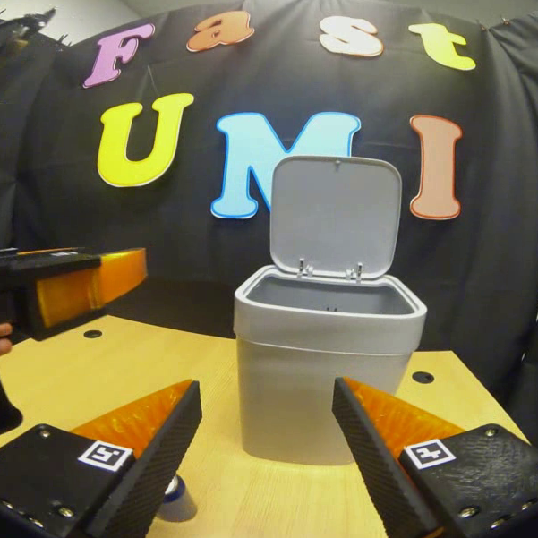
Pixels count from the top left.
Estimate the lid at <333, 190>'s real width, not how big it looks in the image. Give it in inches. Answer in JSON.
=> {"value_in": 7.3}
How distant is the lid at <333, 190> from the garbage bin at <329, 318> (inches)? Answer in JSON.
=> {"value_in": 9.1}
What's the camera's distance to the lid at <333, 190> (inches)? Answer in JSON.
=> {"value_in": 14.8}
How far back from the lens is the garbage bin at <329, 318> (inches)? Answer in JSON.
=> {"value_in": 8.7}
